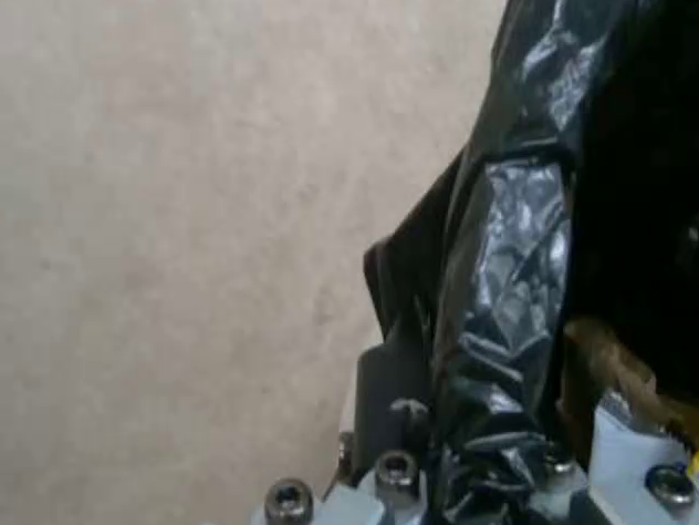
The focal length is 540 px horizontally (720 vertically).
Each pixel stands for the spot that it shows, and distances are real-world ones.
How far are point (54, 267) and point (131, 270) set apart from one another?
75 mm

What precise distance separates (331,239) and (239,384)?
0.136 meters

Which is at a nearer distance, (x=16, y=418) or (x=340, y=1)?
(x=16, y=418)

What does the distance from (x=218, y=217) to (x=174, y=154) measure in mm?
84

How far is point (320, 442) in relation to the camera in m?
0.440

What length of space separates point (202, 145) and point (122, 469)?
0.264 m

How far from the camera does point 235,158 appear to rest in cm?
57.3

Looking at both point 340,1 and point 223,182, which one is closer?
point 223,182

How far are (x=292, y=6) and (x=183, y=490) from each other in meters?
0.451

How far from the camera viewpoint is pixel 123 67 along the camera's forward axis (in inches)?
25.32

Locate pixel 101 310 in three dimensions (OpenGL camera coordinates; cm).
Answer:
(-22.7, -3.4, -50.2)

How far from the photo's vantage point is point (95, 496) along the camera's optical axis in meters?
0.430

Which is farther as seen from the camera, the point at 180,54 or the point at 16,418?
the point at 180,54

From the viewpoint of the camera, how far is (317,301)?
0.495 meters

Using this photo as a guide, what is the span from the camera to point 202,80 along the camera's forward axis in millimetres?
627

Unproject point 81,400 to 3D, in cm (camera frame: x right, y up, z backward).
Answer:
(-23.0, -8.9, -46.5)

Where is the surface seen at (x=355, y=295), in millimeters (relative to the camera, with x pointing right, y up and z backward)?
(6, -23, -497)

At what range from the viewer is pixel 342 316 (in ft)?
1.599

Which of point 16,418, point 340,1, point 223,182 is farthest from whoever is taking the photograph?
point 340,1

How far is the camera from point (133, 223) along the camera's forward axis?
543 millimetres

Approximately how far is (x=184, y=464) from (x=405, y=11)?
46.4 centimetres

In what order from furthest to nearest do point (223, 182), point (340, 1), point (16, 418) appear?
point (340, 1), point (223, 182), point (16, 418)

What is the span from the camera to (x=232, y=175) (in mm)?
564
